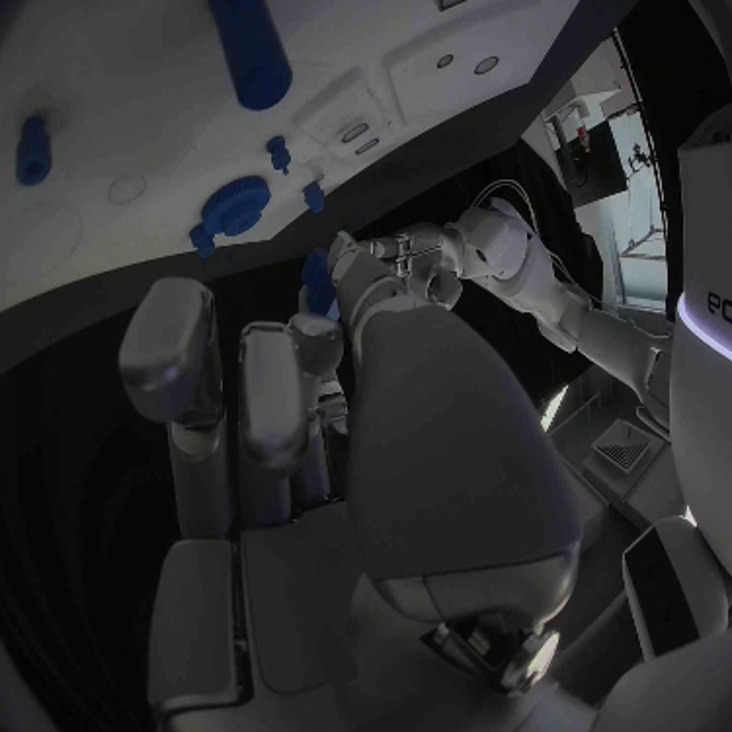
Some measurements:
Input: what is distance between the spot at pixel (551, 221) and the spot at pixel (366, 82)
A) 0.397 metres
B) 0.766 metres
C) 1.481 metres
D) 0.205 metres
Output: C) 1.481 metres
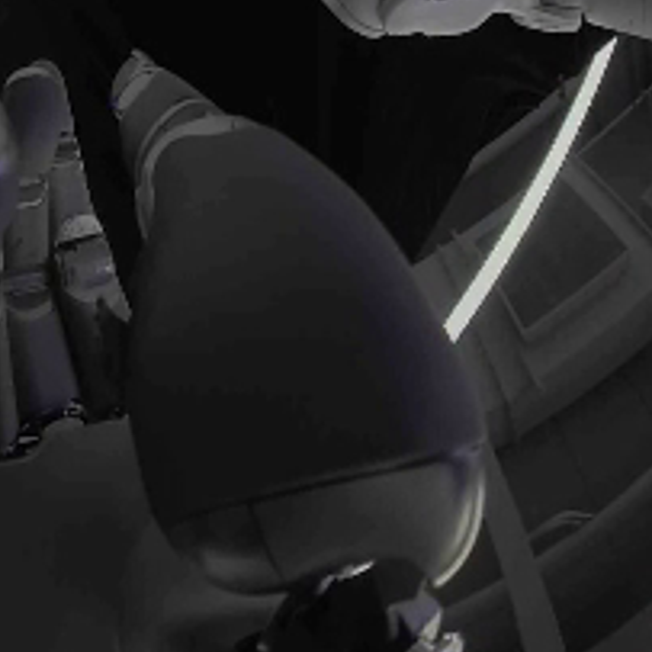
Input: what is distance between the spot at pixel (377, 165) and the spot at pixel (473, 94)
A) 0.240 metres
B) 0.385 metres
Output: B) 0.385 metres
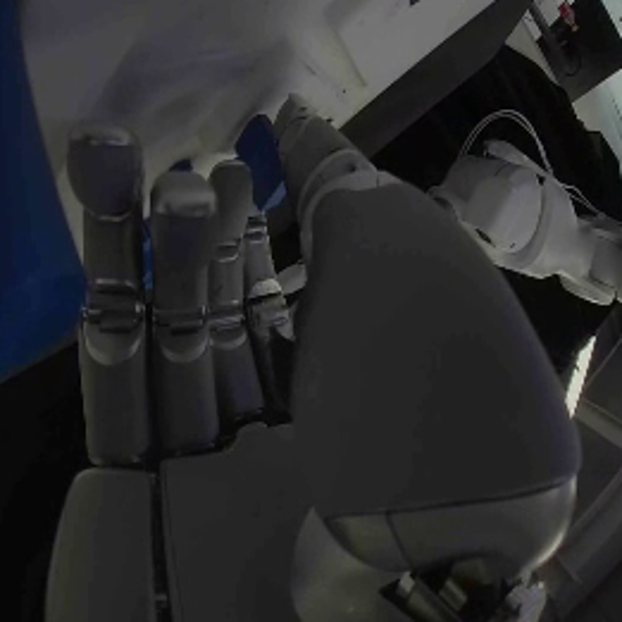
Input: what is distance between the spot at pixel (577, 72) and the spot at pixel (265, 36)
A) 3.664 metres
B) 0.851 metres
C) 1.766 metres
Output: C) 1.766 metres
